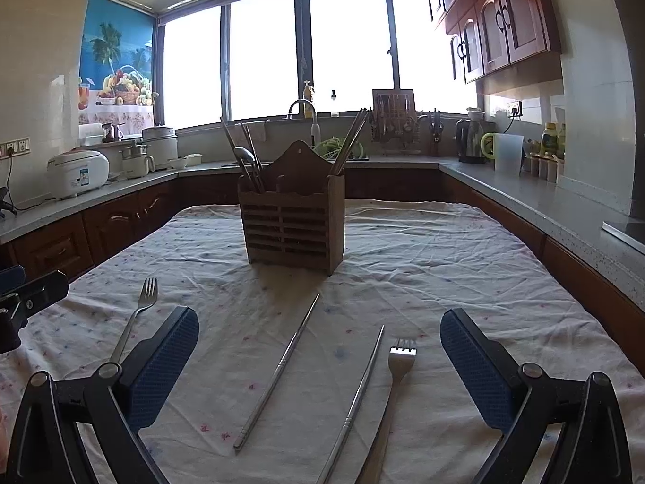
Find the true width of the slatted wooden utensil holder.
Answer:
~154 mm
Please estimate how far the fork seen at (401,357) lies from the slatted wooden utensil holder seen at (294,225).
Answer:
~238 mm
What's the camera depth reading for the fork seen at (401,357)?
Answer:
~218 mm
